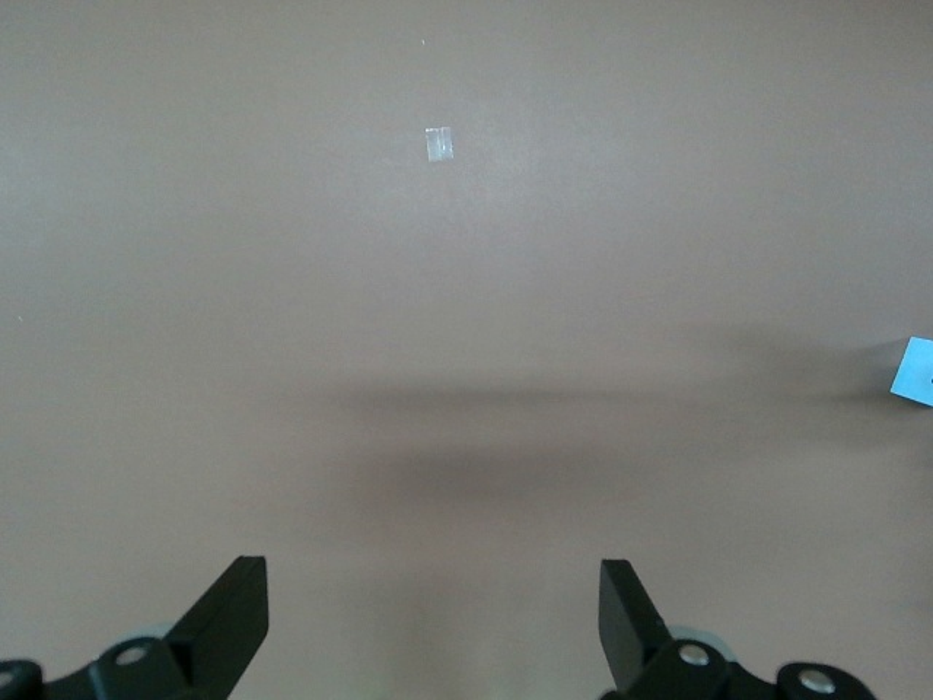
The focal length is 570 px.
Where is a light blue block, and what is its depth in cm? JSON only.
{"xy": [911, 385], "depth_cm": 55.6}
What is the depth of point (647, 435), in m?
0.584
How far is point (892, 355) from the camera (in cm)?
56.0
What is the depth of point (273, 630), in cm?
64.1
